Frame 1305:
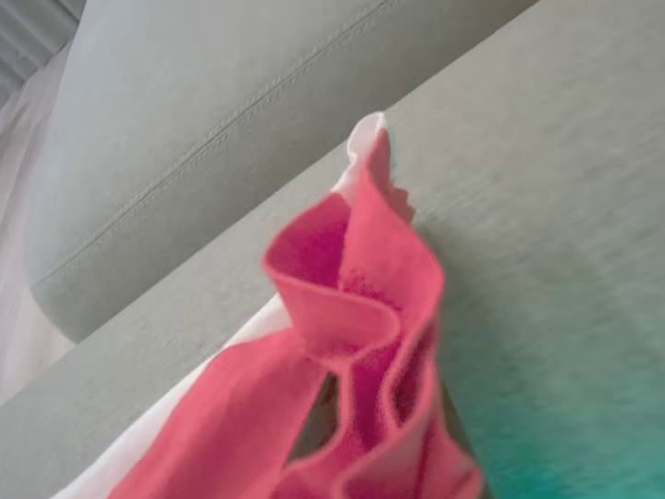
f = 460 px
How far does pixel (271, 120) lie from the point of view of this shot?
14.7 inches

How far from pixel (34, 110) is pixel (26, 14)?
35.6 inches

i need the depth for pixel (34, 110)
102.3 inches

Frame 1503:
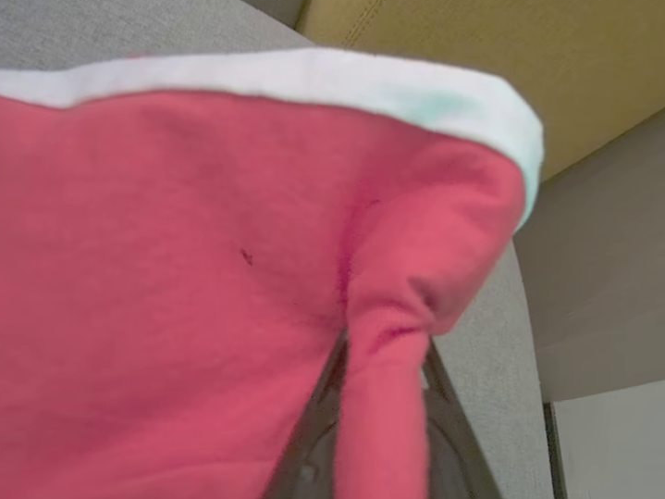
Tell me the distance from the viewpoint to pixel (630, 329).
16.5 inches

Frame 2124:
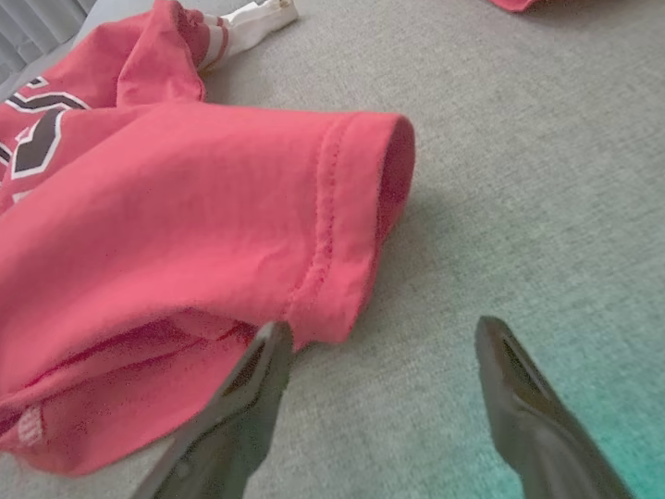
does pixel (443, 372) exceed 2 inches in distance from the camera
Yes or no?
yes

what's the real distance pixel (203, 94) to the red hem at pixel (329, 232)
5.4 inches

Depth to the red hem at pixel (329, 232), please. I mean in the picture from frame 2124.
4.9 inches

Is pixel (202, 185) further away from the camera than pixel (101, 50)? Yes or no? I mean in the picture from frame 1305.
no

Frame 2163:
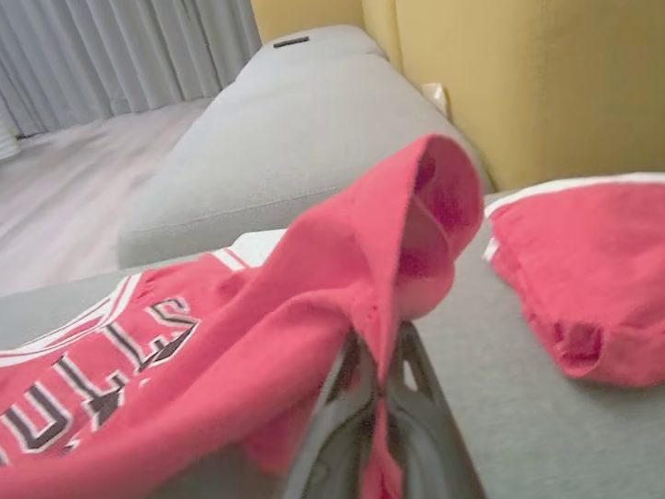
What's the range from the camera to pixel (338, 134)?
29.8 inches

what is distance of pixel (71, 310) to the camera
16.0 inches

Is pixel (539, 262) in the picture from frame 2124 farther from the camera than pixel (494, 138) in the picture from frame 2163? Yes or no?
no

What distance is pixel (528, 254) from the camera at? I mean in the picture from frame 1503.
20.7 inches

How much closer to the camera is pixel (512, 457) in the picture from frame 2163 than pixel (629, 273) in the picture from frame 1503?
9.0 inches

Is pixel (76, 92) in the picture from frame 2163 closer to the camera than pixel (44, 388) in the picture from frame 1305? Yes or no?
no

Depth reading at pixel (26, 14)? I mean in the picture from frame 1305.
120.6 inches

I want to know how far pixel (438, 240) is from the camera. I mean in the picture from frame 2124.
5.4 inches

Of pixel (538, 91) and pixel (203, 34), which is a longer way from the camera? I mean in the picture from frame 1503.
pixel (538, 91)

